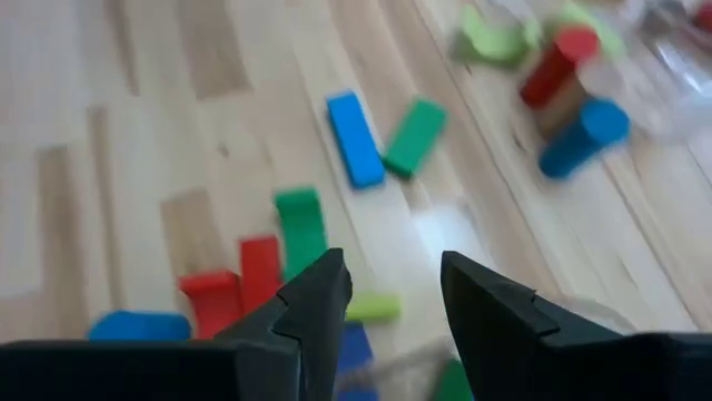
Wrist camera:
Which vertical direction in the frame moves the gripper toward the red bar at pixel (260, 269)?
Answer:
Down.
Along the horizontal axis of the image, is the small green block at pixel (453, 378) left or right of the red bar?
Answer:
Right.
Down or up: in the picture, where is the small green block at pixel (453, 378) compared with the red bar?
Answer:
Down.
